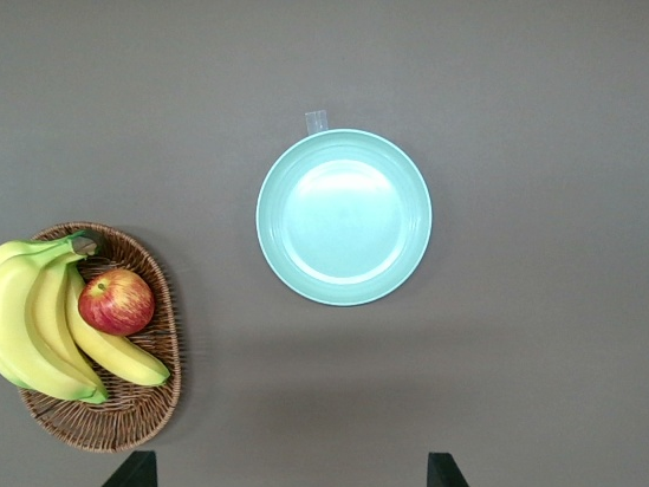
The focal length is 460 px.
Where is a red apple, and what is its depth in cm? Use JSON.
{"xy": [115, 304], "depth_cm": 49.4}
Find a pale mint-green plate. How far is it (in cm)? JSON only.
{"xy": [344, 207], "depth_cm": 53.5}
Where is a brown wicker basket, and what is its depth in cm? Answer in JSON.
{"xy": [112, 426], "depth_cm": 57.2}
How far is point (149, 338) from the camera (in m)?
0.557
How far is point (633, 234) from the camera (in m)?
0.529
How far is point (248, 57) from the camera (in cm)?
52.3
